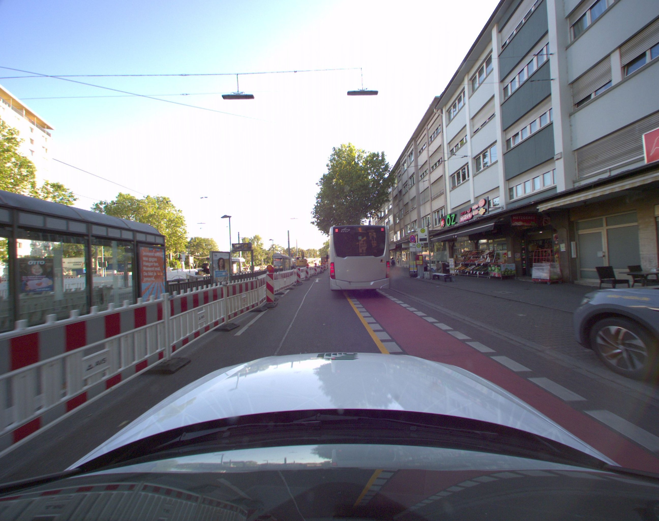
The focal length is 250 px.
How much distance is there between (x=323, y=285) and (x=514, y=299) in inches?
410

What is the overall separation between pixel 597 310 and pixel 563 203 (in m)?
7.01

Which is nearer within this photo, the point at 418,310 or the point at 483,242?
the point at 418,310

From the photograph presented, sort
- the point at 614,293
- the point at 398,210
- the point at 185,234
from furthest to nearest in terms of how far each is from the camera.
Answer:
the point at 185,234, the point at 398,210, the point at 614,293

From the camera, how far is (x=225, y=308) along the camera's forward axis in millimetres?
5617

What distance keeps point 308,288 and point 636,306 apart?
1277 cm

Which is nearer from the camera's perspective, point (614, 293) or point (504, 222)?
point (614, 293)

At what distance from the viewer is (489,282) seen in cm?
1284

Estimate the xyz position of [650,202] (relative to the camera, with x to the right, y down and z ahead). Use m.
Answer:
(10.08, -1.77, 7.86)

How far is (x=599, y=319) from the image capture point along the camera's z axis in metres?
3.32

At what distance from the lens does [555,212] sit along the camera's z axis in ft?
36.3

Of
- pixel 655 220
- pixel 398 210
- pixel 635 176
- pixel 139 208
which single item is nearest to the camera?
pixel 635 176

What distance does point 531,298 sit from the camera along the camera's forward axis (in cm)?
815

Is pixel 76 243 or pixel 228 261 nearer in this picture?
pixel 76 243

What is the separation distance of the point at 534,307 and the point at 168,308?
350 inches

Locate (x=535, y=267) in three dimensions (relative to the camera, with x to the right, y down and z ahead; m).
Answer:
(9.41, 0.39, 11.54)

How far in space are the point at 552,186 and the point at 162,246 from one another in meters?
16.0

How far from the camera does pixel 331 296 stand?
10.9 meters

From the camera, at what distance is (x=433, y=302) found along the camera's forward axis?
8.73 meters

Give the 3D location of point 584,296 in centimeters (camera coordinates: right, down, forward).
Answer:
(356, 52, 350)

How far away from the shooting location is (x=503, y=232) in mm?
14594

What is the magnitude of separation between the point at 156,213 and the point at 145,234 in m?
50.1

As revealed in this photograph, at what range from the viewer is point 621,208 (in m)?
8.65
